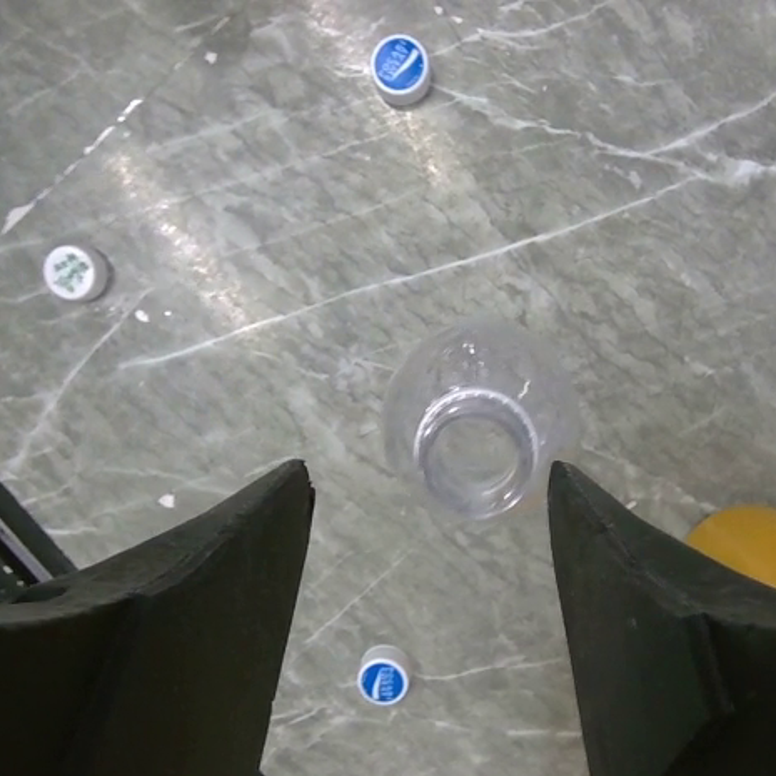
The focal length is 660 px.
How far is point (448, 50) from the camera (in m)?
0.335
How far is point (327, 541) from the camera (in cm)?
37.8
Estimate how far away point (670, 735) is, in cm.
6.5
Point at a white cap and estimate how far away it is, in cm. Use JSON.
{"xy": [398, 62], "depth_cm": 32.3}
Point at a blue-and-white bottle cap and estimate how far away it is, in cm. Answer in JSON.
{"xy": [382, 683], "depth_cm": 37.3}
